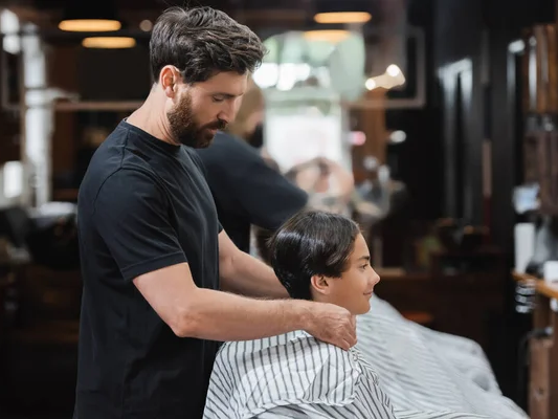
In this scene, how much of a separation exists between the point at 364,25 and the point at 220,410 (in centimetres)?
321

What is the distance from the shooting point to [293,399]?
187 centimetres

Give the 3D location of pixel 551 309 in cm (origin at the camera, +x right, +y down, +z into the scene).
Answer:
(114, 42, 438)

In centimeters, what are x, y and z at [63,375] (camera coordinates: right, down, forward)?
(-103, 79, 499)

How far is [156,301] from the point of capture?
1800 mm

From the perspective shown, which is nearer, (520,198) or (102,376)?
(102,376)

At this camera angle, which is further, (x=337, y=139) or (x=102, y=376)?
(x=337, y=139)

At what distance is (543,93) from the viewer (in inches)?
169

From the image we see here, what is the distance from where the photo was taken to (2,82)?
482 cm

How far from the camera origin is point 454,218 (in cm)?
501

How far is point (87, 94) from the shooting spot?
15.9 feet

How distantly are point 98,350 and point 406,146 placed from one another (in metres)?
3.22

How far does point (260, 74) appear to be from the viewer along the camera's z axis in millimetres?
4856

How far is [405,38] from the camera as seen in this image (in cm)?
492

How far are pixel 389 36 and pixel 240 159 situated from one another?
7.74ft

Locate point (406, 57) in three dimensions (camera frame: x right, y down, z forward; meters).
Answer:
(0.60, -0.72, 4.93)

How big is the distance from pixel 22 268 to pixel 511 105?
244 centimetres

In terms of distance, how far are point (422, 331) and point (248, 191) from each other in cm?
78

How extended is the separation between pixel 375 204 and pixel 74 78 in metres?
1.52

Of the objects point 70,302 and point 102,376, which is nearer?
point 102,376

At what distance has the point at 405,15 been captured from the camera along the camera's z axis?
492cm
